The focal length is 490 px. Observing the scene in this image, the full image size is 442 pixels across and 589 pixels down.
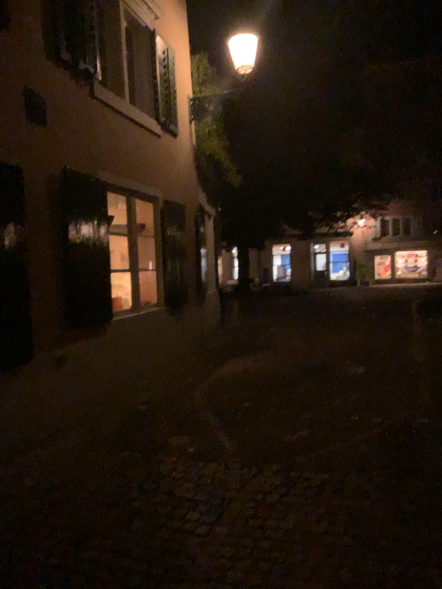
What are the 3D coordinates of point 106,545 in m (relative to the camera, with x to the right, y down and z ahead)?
(-0.60, 1.35, 2.58)

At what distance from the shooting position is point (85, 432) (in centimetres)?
412

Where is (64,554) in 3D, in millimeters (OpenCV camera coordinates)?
(-793, 1359, 2516)

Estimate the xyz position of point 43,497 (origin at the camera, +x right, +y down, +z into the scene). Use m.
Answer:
(-1.10, 1.31, 3.09)

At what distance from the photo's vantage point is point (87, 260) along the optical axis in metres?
4.84

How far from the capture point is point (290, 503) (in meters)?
2.89

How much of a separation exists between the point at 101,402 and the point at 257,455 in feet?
5.95

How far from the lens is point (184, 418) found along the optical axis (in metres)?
4.45

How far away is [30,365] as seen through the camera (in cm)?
400

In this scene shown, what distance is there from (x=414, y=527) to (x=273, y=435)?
5.07 ft

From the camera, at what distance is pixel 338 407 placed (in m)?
4.58

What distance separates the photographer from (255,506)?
290 cm

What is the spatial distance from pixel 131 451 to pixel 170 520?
3.37ft

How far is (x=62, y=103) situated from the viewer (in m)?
4.57

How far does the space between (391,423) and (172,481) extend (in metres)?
1.93

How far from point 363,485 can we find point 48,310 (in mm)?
2813

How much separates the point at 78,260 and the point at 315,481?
115 inches

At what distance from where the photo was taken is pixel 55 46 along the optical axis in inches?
177
